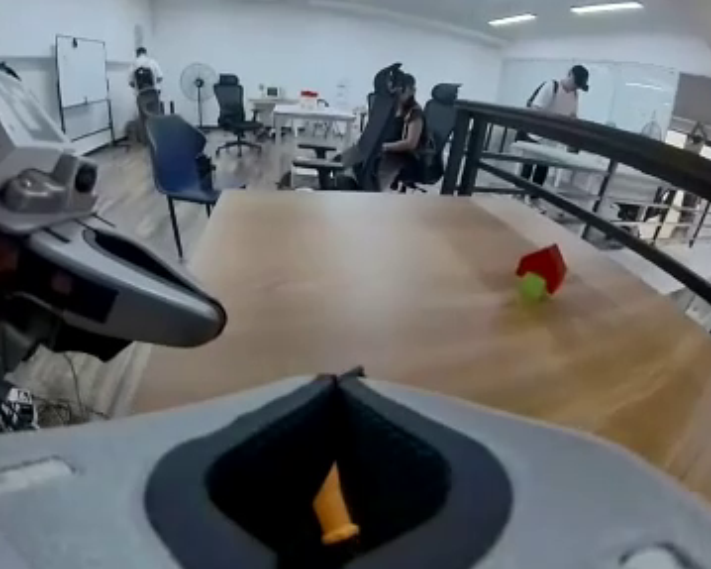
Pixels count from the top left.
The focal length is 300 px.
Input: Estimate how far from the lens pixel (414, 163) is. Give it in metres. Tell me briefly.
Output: About 2.12 meters from the camera.
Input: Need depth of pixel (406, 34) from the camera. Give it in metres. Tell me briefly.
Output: Estimated at 4.60 meters.
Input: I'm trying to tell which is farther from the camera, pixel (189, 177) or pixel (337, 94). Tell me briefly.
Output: Pixel (337, 94) is further.
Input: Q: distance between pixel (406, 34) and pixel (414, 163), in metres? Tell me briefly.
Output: It's about 4.70 meters.
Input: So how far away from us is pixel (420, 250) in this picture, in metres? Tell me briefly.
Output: 0.49 meters or so.
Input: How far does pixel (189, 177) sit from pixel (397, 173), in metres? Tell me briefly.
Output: Around 1.43 meters.
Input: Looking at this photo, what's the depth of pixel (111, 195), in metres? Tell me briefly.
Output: The depth is 2.28 meters.
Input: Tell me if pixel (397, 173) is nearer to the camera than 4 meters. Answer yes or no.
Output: yes
